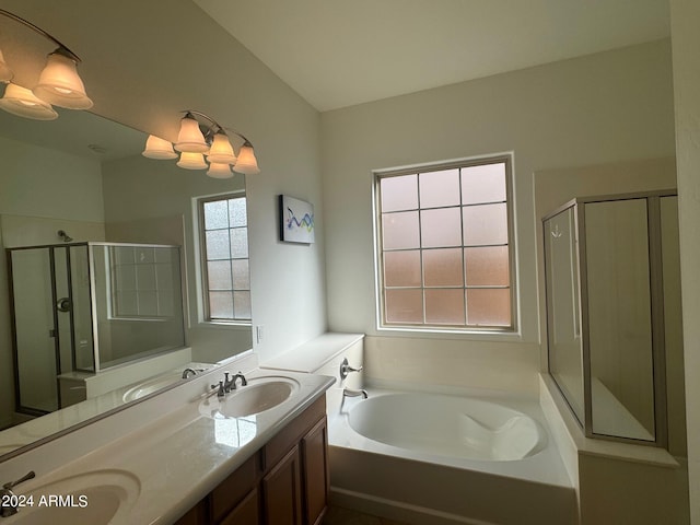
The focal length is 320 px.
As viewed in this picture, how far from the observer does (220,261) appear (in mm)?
1796

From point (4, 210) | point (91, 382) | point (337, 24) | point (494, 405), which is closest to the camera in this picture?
point (4, 210)

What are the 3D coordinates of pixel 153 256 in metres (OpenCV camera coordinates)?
(-0.87, -0.03, 1.42)

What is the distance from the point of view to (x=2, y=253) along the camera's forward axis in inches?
37.4

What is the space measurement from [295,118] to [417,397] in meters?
2.44

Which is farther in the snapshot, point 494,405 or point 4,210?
point 494,405

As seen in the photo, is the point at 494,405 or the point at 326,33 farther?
the point at 494,405

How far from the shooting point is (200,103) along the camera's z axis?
5.54 ft

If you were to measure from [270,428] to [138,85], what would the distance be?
154 centimetres

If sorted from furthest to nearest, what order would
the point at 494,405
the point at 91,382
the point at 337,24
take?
1. the point at 494,405
2. the point at 337,24
3. the point at 91,382

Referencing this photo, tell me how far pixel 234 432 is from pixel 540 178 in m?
2.47

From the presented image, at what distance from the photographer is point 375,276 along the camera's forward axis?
281 cm

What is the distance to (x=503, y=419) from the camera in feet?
7.53

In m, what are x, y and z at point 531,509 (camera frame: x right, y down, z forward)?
(0.90, 1.23, 1.58)

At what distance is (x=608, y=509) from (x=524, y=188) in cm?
191

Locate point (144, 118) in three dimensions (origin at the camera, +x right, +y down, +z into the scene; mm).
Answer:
(-908, -637, 1411)

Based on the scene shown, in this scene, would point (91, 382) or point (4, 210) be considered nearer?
point (4, 210)

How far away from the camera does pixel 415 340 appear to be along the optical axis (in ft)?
8.81

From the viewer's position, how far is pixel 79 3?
1.18 m

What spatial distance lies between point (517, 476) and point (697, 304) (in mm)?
1485

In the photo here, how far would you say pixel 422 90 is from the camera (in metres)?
2.62

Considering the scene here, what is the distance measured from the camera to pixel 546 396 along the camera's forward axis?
2.17m

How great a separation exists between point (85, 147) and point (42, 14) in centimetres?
43
